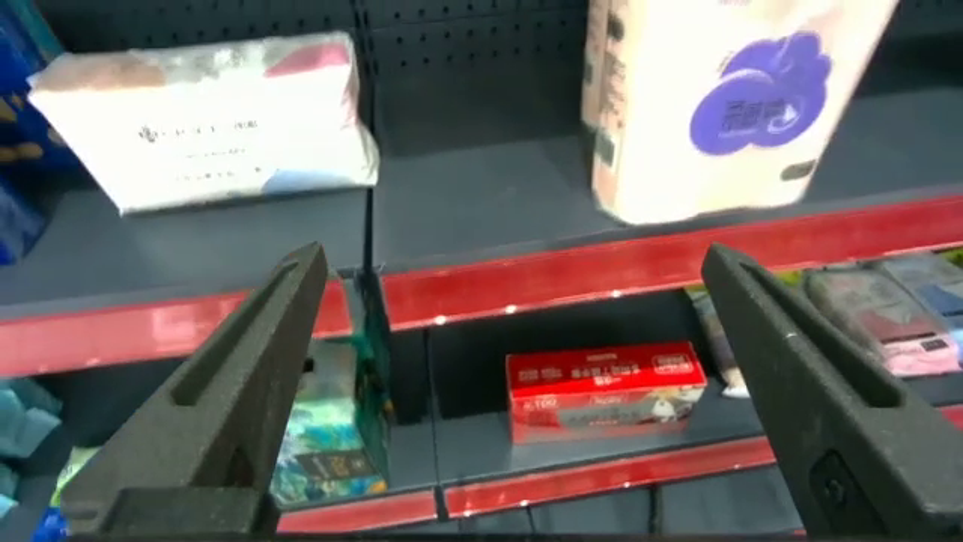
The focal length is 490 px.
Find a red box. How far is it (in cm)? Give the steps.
Location: (620, 390)
Edges: (510, 399), (705, 385)
Apparent size = √((705 - 510)² + (399 - 385)²) = 196 px
Real size ≈ 23.8 cm
Depth = focal length × real size / apparent size = 490 × 23.8 / 196 = 59.5 cm
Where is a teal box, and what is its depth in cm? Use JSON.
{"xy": [333, 458], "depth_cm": 53.3}
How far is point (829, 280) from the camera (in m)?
0.783
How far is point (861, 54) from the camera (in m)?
0.283
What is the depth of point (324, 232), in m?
0.360
